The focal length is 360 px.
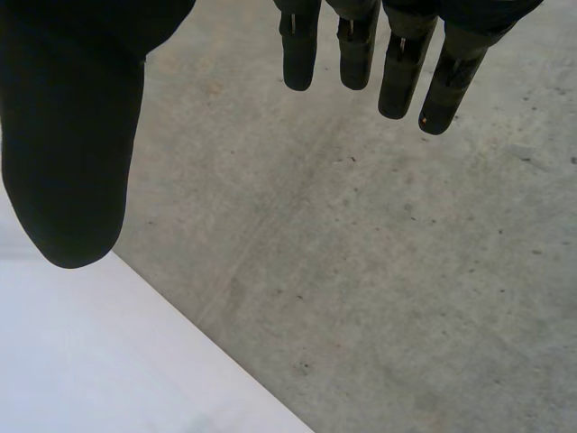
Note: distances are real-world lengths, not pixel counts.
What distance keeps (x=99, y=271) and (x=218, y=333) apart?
0.810ft

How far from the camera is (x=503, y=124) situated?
1.880 feet

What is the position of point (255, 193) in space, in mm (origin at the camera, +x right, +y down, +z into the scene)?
(-57, -39, 685)

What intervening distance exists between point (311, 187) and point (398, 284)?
0.227 m

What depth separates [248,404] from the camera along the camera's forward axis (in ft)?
1.810

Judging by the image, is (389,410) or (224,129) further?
(224,129)

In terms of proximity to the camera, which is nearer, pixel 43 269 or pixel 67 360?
pixel 67 360

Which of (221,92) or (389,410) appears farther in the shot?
(221,92)

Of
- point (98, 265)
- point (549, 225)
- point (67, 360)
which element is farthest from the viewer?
point (98, 265)

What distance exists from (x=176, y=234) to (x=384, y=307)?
0.425 m

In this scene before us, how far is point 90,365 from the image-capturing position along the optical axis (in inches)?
16.76

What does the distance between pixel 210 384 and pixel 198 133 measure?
1.559 ft

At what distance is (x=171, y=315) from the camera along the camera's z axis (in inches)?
25.99

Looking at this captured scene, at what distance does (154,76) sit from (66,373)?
631 mm

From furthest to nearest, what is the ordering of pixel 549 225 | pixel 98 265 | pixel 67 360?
pixel 98 265 > pixel 549 225 > pixel 67 360

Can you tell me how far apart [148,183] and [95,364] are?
415 mm

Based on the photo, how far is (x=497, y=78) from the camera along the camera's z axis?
0.584m

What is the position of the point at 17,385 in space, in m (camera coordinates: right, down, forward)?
(-0.266, 0.171, 0.349)

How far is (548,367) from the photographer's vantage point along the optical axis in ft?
1.694

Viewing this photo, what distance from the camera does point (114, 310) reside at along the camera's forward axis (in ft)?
1.845

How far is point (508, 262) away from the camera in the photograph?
54.8 cm

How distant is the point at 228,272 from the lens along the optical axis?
0.679 meters

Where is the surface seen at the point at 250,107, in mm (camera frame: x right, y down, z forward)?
(-70, -212, 711)
